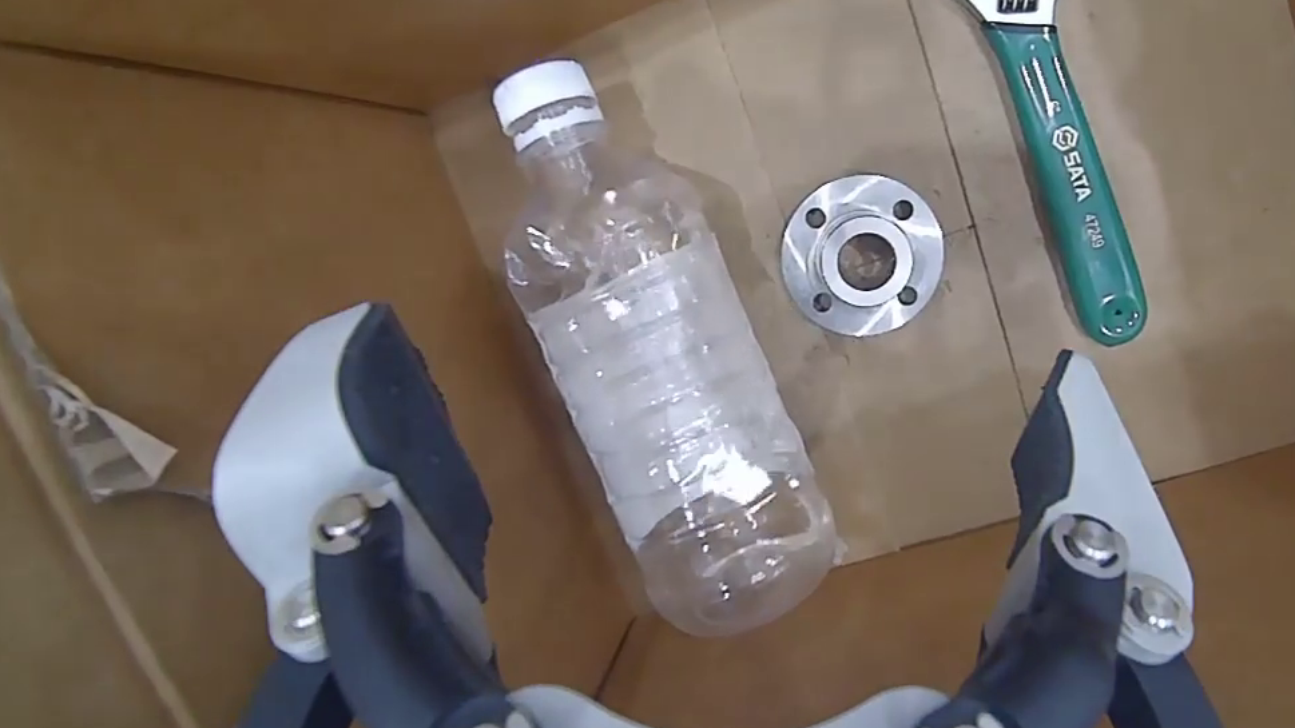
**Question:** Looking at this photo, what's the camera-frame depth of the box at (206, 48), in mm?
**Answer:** 149 mm

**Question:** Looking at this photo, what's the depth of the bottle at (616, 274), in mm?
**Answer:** 193 mm

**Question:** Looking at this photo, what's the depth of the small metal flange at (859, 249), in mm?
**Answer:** 228 mm

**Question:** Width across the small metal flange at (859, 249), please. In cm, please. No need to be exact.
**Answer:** 6 cm

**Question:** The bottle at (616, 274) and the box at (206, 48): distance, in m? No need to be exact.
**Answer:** 0.12 m

